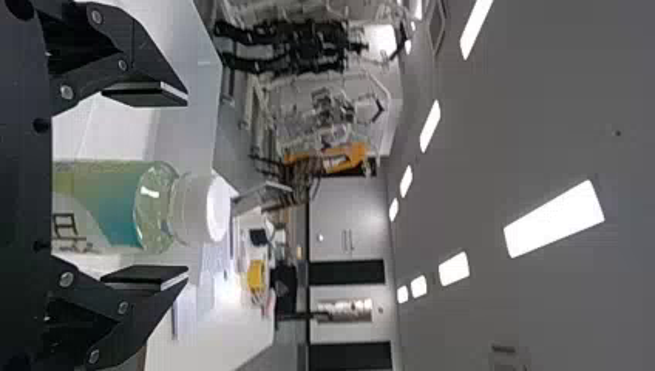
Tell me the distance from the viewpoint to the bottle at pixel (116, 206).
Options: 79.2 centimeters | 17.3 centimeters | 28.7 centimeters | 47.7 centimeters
17.3 centimeters
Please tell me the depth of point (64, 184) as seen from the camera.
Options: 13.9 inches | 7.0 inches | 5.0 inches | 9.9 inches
7.0 inches
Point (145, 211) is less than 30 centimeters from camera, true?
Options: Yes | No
Yes
